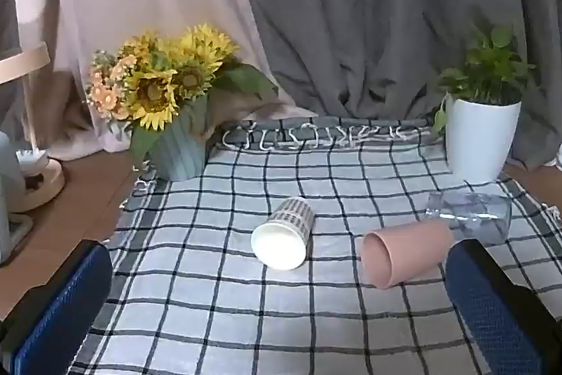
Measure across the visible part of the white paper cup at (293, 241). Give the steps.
Real size: about 6.8 cm
Edge pixels: (270, 217), (307, 255)
Apparent size = sqrt((307 - 270)^2 + (255 - 217)^2) = 53 px
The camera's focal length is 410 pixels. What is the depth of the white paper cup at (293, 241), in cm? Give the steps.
Depth = focal length * real size / apparent size = 410 * 6.8 / 53 = 52.6 cm
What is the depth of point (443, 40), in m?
0.762
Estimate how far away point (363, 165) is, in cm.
76.0
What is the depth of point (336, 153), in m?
0.811
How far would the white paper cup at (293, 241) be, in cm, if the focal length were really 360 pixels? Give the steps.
Depth = focal length * real size / apparent size = 360 * 6.8 / 53 = 46.2 cm
